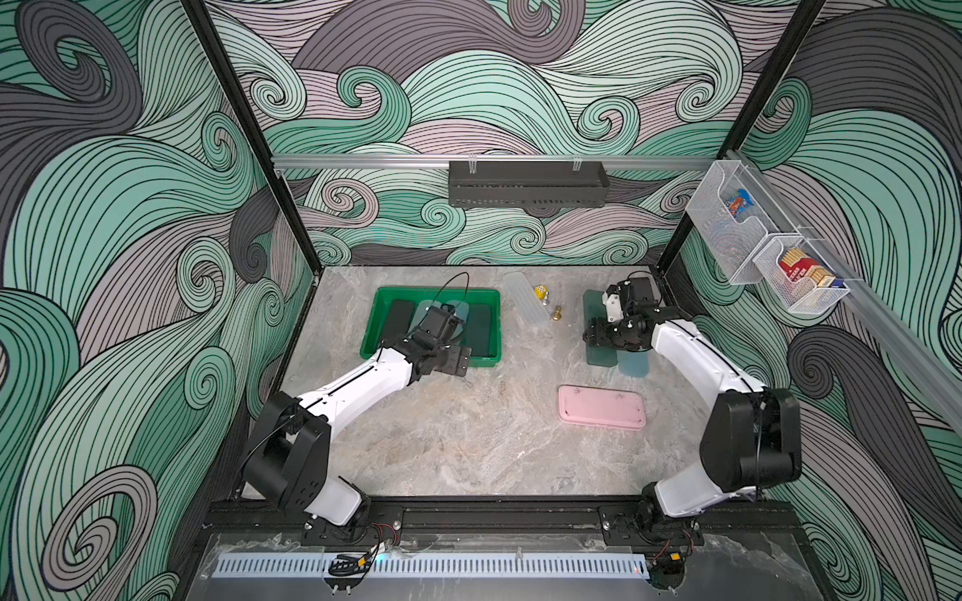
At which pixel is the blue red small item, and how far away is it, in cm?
(742, 201), 84.4 cm
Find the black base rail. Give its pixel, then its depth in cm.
(725, 522), 76.5 cm
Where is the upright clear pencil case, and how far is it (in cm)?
(524, 296), 113.6 cm
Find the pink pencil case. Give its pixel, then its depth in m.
(578, 405), 0.897 m
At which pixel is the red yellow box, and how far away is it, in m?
(796, 264), 0.674 m
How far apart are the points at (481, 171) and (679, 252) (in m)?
0.71
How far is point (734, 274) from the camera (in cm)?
80.4
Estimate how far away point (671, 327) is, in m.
0.60
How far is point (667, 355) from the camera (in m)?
0.60
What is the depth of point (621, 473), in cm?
81.9
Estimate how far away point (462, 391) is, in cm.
94.9
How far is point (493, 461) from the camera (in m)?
0.84
